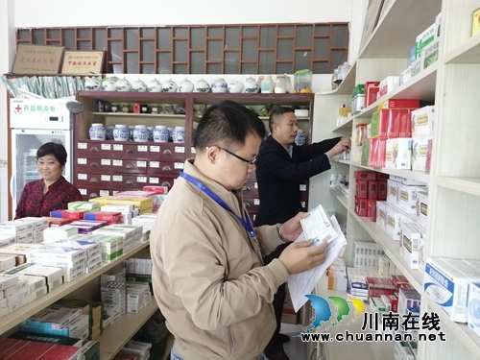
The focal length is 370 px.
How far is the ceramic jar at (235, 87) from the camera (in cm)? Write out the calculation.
Endpoints: (227, 86), (243, 86)
True span ≈ 13.8 cm
Apparent span = 243 − 227 = 16 px
Distance from the camera = focal length × true span ÷ apparent span = 370 × 13.8 ÷ 16 = 319.1 cm
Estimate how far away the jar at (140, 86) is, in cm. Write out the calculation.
Endpoints: (131, 86), (146, 86)
True span ≈ 13.8 cm
Apparent span = 146 − 131 = 15 px
Distance from the camera = focal length × true span ÷ apparent span = 370 × 13.8 ÷ 15 = 340.4 cm
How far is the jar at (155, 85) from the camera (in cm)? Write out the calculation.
Endpoints: (147, 85), (162, 85)
True span ≈ 12.9 cm
Apparent span = 162 − 147 = 15 px
Distance from the camera = focal length × true span ÷ apparent span = 370 × 12.9 ÷ 15 = 318.2 cm
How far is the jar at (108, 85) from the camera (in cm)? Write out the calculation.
Endpoints: (101, 84), (115, 84)
True span ≈ 12.8 cm
Apparent span = 115 − 101 = 14 px
Distance from the camera = focal length × true span ÷ apparent span = 370 × 12.8 ÷ 14 = 338.3 cm
